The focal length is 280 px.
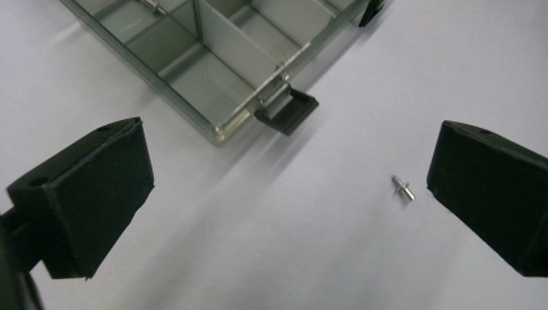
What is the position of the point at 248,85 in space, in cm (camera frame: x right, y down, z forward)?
(-1.7, -4.6, 18.8)

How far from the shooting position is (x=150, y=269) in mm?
149

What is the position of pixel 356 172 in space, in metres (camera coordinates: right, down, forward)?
(0.053, 0.011, 0.182)

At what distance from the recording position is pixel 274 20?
20.0 cm

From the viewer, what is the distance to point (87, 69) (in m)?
0.175

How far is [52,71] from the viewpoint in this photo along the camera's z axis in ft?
0.561

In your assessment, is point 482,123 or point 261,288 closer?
point 261,288

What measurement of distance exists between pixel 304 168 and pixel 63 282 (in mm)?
143

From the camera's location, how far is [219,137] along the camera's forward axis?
14.4cm

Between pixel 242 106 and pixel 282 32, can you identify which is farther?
pixel 282 32

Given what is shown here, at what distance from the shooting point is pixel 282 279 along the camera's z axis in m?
0.158

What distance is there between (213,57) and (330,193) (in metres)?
0.118

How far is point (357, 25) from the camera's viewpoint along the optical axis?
21.5cm

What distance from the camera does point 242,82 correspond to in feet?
0.617

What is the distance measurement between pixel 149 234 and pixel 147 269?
18 millimetres

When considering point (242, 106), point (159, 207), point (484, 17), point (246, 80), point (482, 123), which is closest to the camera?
point (242, 106)

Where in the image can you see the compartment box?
[213, 58]

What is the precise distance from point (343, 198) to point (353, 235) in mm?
23
